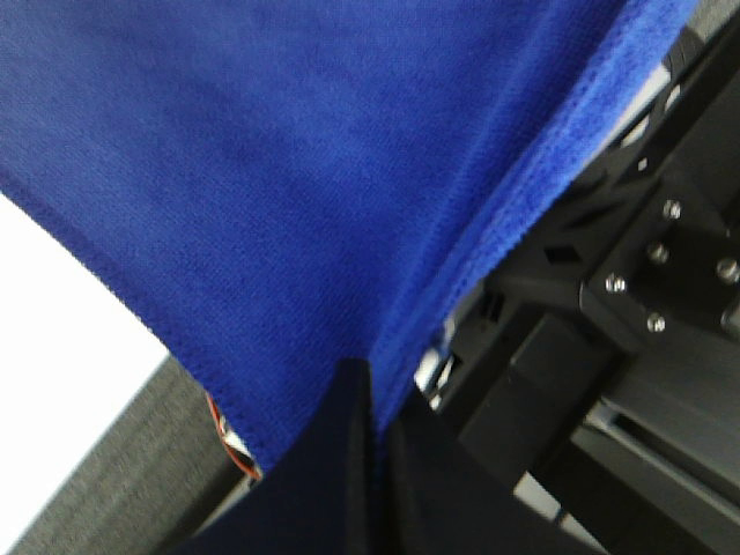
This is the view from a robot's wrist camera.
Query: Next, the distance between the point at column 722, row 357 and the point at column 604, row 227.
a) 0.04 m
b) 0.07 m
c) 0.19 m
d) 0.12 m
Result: d
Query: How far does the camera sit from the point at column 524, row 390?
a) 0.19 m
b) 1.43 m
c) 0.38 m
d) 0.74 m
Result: c
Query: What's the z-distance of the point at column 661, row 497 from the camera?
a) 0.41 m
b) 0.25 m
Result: a
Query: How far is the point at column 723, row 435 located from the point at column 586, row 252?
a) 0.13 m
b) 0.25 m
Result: a
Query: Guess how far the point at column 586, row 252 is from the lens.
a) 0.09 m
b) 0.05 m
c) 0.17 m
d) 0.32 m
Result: d
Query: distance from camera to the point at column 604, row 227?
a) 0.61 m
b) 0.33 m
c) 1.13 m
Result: b
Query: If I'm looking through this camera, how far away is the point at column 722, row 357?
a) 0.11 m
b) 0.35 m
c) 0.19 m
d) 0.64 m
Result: b
